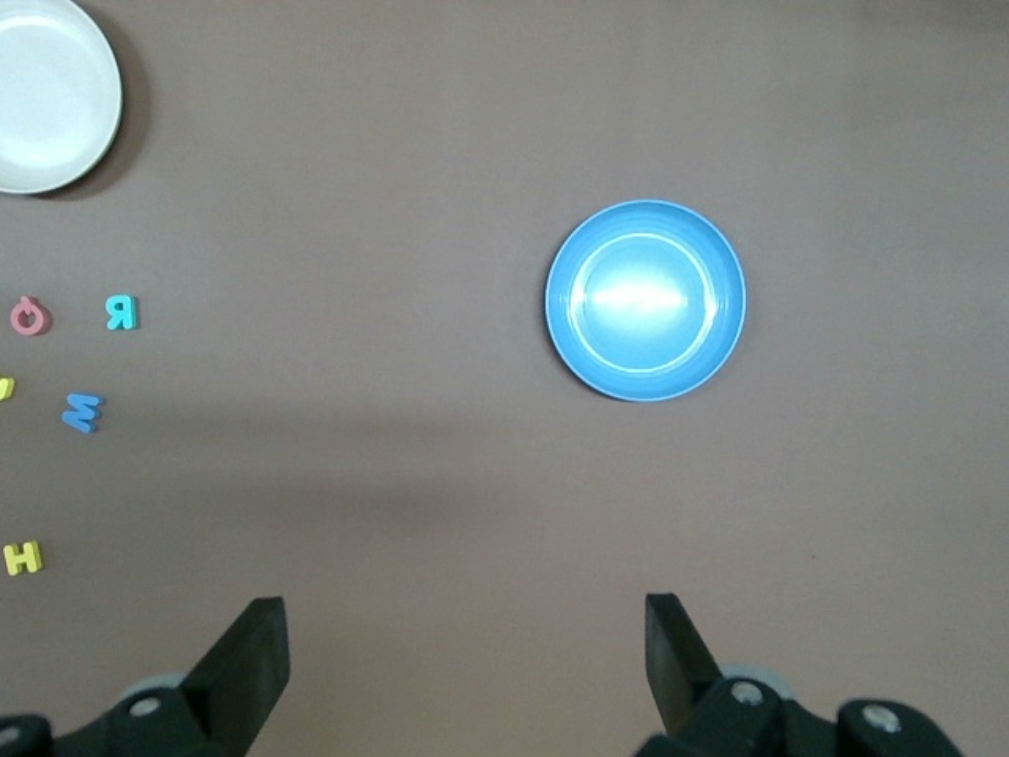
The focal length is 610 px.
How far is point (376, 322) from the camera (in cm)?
62.1
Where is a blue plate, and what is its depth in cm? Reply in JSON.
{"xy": [647, 287], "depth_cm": 61.4}
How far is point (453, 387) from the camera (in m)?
0.62
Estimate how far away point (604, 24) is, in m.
0.60
